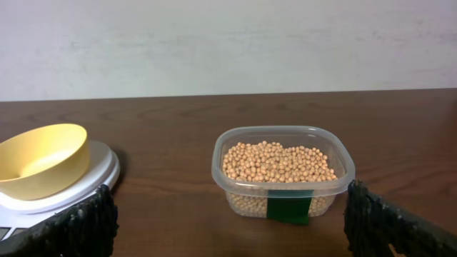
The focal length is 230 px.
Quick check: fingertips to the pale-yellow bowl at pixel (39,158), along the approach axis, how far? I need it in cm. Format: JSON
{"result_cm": 20.8}
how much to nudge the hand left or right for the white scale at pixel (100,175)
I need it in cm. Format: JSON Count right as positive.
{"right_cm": -17.5}
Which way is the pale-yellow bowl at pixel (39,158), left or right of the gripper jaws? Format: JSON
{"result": "left"}
